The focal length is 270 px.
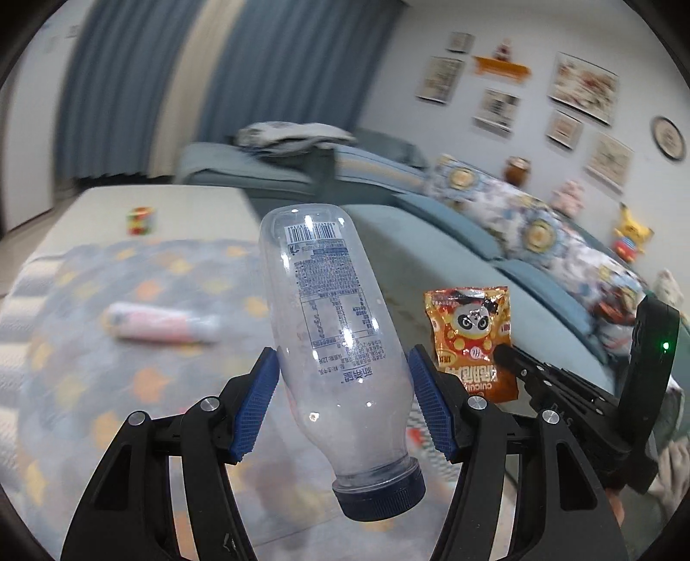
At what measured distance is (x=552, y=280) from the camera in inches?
36.75

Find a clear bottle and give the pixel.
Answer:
(340, 353)

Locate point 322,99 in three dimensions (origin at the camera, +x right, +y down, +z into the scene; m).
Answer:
(-0.199, -1.677, 1.960)

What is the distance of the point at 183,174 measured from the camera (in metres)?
0.974

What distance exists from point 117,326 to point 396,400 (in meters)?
0.358

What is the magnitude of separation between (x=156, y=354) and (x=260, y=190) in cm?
105.7

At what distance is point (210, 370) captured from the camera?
0.312m

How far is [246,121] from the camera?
1744 mm

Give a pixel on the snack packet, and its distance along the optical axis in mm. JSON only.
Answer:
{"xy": [473, 340], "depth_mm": 208}

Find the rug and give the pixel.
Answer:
[108, 389]

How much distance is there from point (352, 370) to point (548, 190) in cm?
169.8

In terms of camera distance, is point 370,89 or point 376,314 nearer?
point 376,314

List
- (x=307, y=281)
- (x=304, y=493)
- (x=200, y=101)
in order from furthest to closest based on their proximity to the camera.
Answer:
(x=200, y=101), (x=304, y=493), (x=307, y=281)

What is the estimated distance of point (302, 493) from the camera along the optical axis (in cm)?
21.8

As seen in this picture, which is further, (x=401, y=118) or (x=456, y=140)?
(x=401, y=118)

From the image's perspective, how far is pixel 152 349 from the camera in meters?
0.294

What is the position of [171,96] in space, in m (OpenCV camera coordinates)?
(-1.269, -1.393, 1.260)

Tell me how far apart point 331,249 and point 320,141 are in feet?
4.755

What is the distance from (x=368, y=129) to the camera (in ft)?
7.207

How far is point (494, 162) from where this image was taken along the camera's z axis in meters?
1.394
